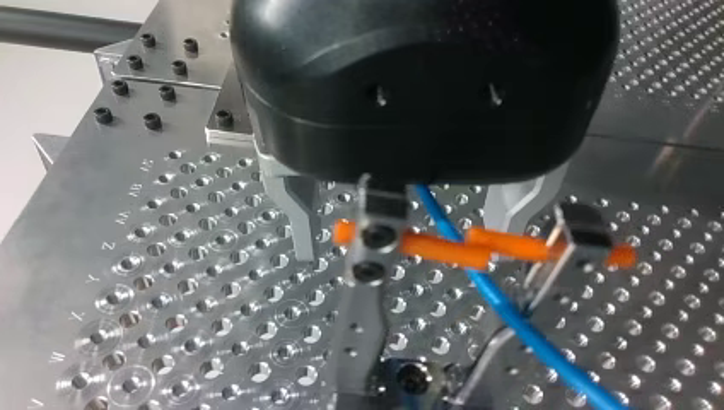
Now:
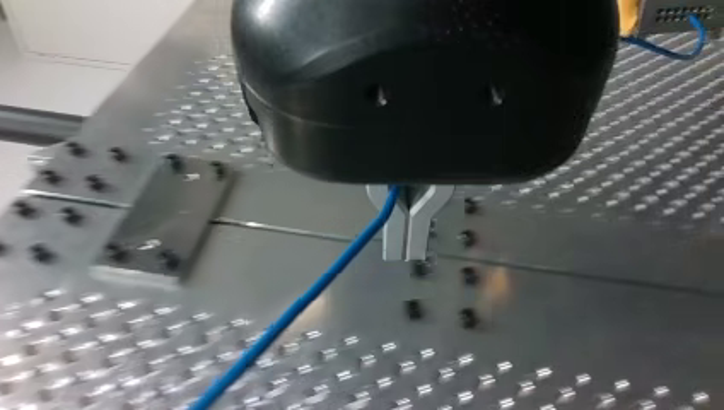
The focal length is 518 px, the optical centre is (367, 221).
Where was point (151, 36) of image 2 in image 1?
out of view
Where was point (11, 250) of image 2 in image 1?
[122, 121]
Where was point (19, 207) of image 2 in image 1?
[119, 86]
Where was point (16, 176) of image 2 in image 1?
out of view
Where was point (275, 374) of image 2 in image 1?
hidden
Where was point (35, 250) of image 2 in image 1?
[147, 119]
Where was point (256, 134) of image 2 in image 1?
hidden
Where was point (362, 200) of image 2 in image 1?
hidden
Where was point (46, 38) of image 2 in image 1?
out of view
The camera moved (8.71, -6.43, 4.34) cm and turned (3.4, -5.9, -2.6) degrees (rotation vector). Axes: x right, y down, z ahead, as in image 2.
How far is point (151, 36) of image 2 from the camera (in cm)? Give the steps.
In image 1: out of view, so can't triangulate
Depth by eye ≈ 161.3 cm
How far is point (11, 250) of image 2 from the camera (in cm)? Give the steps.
In image 1: (122, 121)
Lens distortion: small
Without the rotation = (122, 121) rotated by (-3.4, 5.9, 2.6) degrees = (190, 147)
Parallax in x = 190 − 11 = 179 px
Pixels from centre = 190 − 367 = -177 px
Depth = (focal length × move right − pixels from centre × move ahead) / parallax = (518 × 8.71 − (-177) × 4.34) / 179 = (4511.78 − (-768.18)) / 179 = 5279.96 / 179 = 29.5 cm
